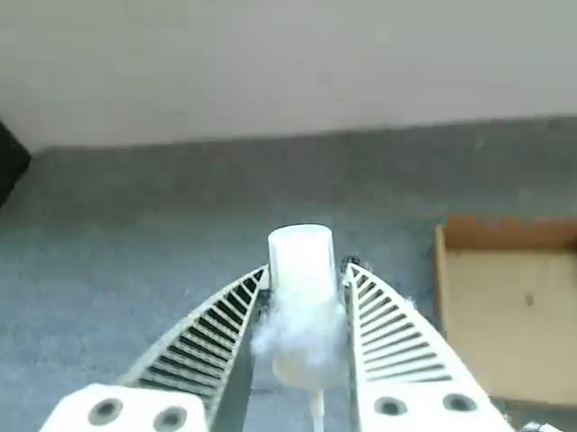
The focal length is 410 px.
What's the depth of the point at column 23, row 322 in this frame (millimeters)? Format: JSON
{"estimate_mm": 451}
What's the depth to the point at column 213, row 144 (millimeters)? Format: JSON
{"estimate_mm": 544}
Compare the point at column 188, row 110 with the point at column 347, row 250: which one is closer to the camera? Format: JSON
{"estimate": "point at column 347, row 250"}
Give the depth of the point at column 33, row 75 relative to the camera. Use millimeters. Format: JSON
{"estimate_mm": 479}
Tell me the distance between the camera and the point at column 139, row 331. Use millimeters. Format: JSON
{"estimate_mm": 422}
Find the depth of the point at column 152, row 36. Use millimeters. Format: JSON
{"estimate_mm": 426}
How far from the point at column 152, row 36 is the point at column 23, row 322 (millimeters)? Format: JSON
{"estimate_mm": 342}
